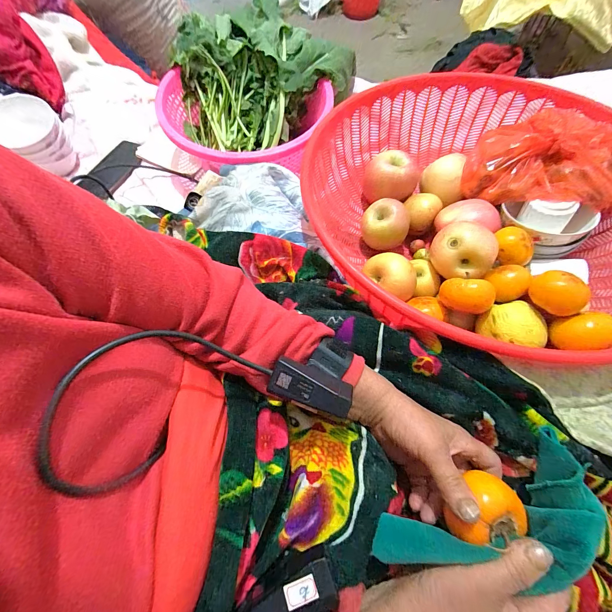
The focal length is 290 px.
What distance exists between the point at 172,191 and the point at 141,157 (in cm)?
11.2

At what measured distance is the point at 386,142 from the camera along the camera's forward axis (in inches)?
24.95

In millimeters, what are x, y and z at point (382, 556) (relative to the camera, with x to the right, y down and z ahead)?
(58, 191, 223)

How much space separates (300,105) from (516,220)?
429mm

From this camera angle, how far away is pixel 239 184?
413 mm

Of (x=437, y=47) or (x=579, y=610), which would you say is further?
(x=437, y=47)

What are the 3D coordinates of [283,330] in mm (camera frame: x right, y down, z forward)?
(-22, 24, 278)

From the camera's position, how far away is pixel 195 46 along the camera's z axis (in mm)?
521

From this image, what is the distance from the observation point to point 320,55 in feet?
1.793

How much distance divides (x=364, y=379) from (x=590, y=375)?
235 millimetres

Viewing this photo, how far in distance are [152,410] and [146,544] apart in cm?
8.1

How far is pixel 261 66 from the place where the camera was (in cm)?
55.2

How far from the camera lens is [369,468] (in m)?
0.266

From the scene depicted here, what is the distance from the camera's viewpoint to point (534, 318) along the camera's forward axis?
1.145 feet

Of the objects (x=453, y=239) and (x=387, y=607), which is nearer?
(x=387, y=607)

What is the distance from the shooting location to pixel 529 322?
1.137 feet

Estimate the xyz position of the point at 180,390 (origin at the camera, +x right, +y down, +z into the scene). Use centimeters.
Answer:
(-10.5, 7.1, 24.5)

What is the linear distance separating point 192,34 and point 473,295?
0.646 meters

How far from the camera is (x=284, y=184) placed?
0.469 metres

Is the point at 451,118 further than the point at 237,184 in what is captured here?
Yes

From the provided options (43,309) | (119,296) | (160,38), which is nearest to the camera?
(43,309)

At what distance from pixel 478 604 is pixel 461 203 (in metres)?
0.490

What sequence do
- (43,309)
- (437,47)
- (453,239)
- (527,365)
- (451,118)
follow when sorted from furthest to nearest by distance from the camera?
(437,47), (451,118), (453,239), (527,365), (43,309)
